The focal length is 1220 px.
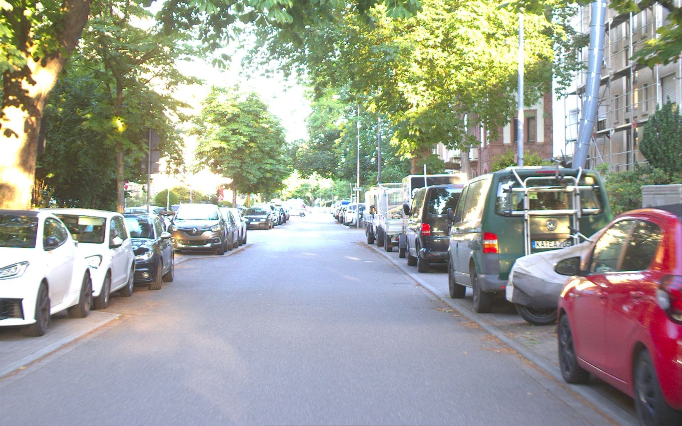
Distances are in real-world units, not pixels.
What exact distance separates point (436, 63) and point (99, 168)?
38.5 feet

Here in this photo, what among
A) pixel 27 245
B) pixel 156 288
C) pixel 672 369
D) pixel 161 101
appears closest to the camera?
pixel 672 369

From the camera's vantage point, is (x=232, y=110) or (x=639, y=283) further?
(x=232, y=110)

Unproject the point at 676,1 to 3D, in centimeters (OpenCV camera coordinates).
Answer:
(360, -219, 1297)

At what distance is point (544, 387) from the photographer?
10.0 m

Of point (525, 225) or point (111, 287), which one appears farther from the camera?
point (111, 287)

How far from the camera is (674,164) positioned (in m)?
34.3

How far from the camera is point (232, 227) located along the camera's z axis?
123ft

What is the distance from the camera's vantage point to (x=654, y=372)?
7451mm

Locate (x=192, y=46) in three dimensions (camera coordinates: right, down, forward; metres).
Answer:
(-3.96, -4.35, 32.90)

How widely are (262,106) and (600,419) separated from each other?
71236mm

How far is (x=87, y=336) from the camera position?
1421 cm

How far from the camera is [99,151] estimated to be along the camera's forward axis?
37.2 meters

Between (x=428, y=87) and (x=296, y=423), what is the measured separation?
34.1m

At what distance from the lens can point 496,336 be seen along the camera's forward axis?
46.5 ft

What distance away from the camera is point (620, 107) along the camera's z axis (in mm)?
49225

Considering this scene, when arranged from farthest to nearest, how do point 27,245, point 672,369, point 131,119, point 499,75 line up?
point 499,75
point 131,119
point 27,245
point 672,369

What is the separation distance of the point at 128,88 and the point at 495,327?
20592mm

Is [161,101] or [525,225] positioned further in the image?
[161,101]

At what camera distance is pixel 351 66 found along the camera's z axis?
1554 inches

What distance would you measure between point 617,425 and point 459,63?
3142 cm

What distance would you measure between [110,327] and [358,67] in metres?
25.0

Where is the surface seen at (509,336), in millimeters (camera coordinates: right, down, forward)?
(1946, 1442, 13863)
